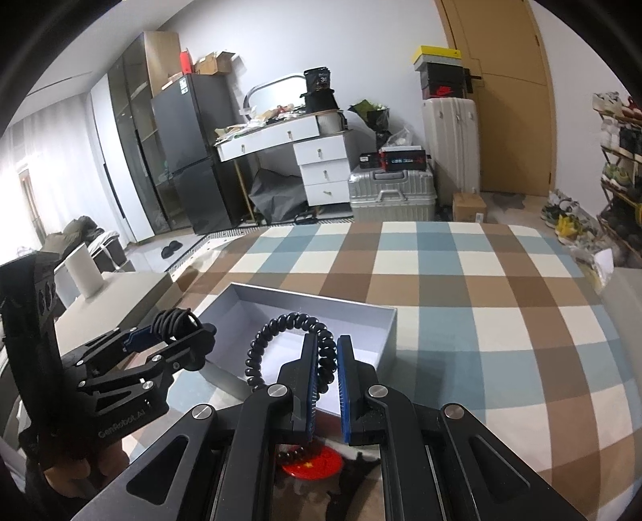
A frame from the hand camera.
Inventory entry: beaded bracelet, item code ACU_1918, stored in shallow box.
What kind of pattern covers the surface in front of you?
It is a checked pattern in brown, blue-grey and cream.
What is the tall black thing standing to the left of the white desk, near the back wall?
A black refrigerator
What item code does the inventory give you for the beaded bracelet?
The item code for the beaded bracelet is ACU_1918.
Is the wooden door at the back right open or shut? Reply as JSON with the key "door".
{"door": "shut"}
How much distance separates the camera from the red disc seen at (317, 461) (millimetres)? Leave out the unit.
135
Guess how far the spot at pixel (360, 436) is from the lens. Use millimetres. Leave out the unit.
66
